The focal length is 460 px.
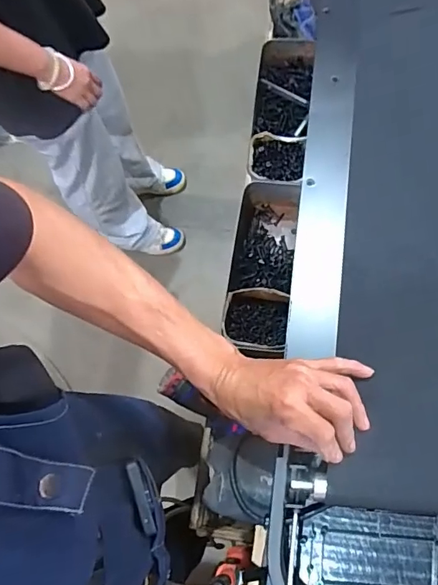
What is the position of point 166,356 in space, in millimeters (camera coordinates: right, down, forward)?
(-37, 64, 451)

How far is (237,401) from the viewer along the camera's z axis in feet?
1.419

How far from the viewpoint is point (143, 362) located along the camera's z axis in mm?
1610

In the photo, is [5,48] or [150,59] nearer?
[5,48]

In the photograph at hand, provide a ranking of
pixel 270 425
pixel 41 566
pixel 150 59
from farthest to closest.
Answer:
pixel 150 59
pixel 270 425
pixel 41 566

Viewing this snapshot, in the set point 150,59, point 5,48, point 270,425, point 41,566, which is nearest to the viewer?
point 41,566

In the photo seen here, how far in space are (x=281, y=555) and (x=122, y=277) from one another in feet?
0.995

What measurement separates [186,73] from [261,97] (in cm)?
90.8

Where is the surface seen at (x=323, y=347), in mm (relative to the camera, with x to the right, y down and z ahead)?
(132, 67, 518)

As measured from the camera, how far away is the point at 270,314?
0.812 metres

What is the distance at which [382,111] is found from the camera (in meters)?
0.633

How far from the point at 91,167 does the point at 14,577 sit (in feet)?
3.550

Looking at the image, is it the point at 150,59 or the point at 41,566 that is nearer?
the point at 41,566

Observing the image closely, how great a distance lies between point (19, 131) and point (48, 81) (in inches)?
6.28

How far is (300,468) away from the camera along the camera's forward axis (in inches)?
17.36

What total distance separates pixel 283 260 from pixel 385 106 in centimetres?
33.1

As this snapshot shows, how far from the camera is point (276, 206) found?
3.068 ft

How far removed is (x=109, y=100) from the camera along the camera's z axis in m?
1.266

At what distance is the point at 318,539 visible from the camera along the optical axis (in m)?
0.443

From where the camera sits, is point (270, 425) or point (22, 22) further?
point (22, 22)

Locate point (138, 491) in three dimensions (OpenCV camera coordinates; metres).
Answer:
(-0.068, 0.203, 0.473)

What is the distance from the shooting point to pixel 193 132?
174.9 centimetres

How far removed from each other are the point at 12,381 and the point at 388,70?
59.2cm
